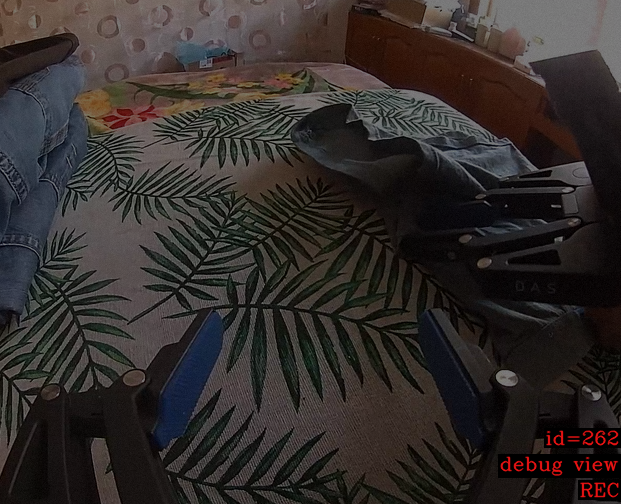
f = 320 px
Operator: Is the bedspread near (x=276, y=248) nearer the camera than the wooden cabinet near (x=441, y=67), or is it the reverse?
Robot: the bedspread
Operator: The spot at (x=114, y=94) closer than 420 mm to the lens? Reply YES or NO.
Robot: NO
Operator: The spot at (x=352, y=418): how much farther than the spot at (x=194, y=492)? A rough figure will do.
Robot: 31 mm
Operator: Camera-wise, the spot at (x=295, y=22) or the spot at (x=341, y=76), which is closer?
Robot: the spot at (x=341, y=76)
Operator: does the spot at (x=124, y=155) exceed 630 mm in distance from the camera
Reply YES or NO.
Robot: NO
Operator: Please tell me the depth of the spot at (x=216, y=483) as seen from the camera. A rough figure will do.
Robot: 107 mm
